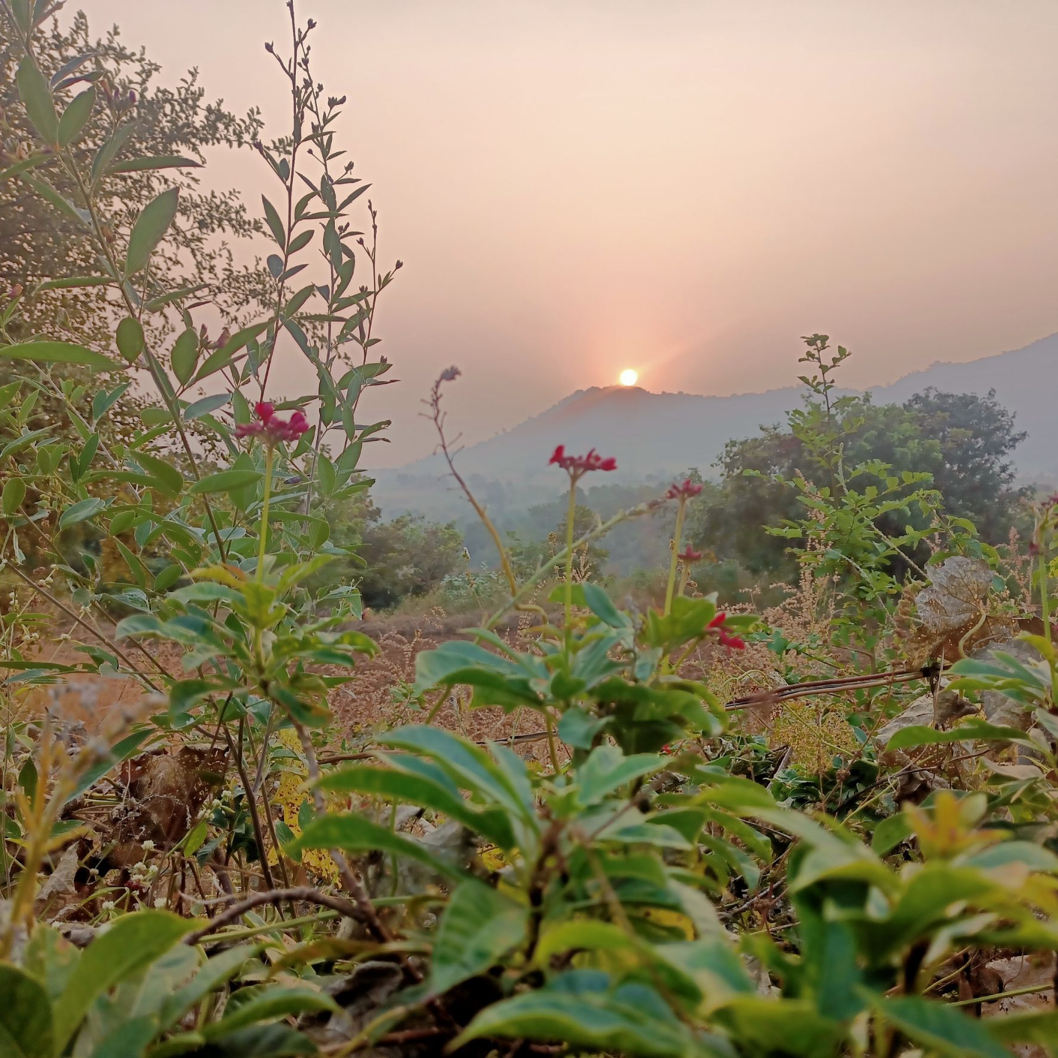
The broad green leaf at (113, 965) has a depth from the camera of 360 mm.
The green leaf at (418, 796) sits 399 mm from the camera.
